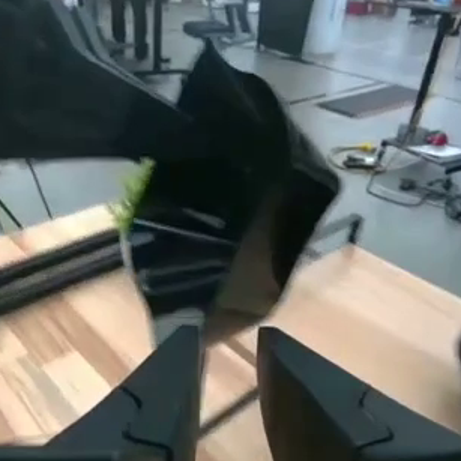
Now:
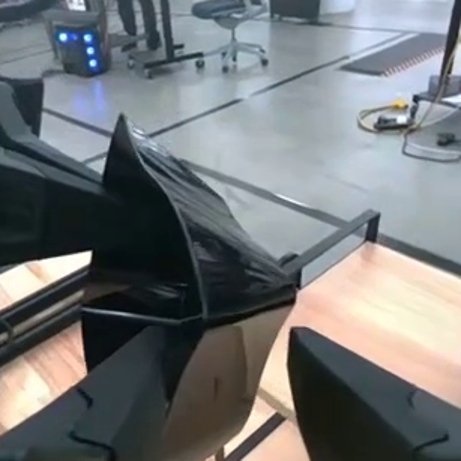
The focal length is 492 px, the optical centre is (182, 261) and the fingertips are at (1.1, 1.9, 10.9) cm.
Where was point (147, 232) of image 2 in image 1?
[207, 154]
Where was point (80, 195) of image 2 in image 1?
[160, 106]
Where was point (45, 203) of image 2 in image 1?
[129, 106]
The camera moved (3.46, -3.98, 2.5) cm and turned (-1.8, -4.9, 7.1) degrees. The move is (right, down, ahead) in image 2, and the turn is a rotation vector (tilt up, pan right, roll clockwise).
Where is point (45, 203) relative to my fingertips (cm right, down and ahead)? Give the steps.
In image 1: (129, 106)
Lens distortion: small
Without the rotation = (129, 106) rotated by (1.8, 4.9, -7.1) degrees = (151, 95)
Parallax in y = 95 − 203 = -108 px
Pixels from centre = 95 − 261 = -166 px
Depth = (focal length × move down − pixels from centre × move ahead) / parallax = (492 × (-3.98) − (-166) × 2.5) / (-108) = (-1958.16 − (-415)) / (-108) = -1543.16 / (-108) = 14.3 cm
Right of the camera = (x − centre x) × depth / focal length = (45 − 182) × 14.3 / 492 = -4.0 cm
Down from the camera = (y − centre y) × depth / focal length = (203 − 261) × 14.3 / 492 = -1.7 cm
Offset = (right, down, depth) − fingertips = (-4.0, -1.7, 14.3) − (1.1, 1.9, 10.9) = (-5.1, -3.6, 3.4) cm
If I closed now, would that point be between the fingertips? no
